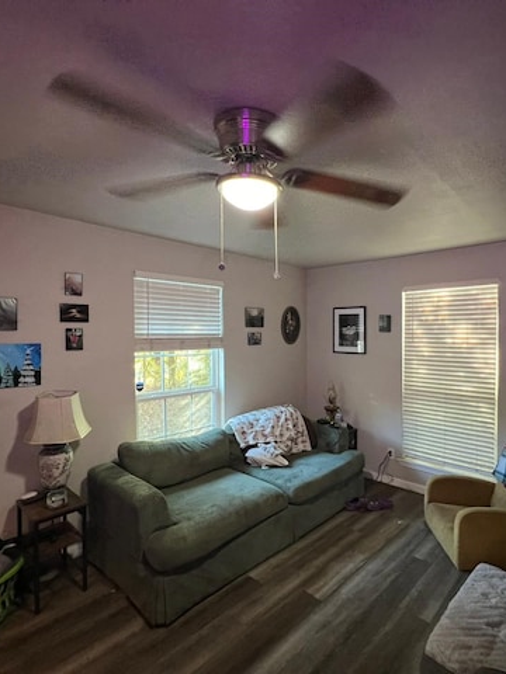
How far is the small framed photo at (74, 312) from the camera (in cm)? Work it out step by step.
Opposite edges: (58, 312), (89, 312)
Physical span ~ 22.5 cm
Apparent span = 89 - 58 = 31 px
Focal length ~ 370 px
Depth = focal length * physical span / apparent span = 370 * 22.5 / 31 = 268.5 cm
